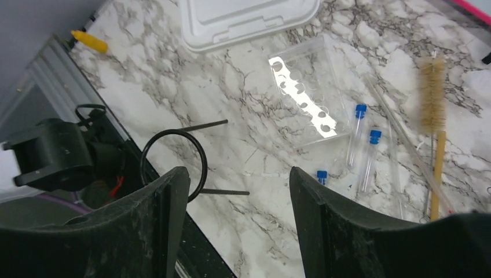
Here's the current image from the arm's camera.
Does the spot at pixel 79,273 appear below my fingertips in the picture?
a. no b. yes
b. yes
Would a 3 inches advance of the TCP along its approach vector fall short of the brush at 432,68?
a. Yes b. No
a. Yes
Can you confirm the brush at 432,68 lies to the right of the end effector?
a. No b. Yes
b. Yes
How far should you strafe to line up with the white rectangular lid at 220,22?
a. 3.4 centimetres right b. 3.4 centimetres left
b. 3.4 centimetres left
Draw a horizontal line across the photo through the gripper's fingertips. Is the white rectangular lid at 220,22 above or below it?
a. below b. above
b. above
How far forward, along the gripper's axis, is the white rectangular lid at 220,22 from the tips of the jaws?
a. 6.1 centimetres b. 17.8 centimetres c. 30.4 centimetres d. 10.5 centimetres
c. 30.4 centimetres
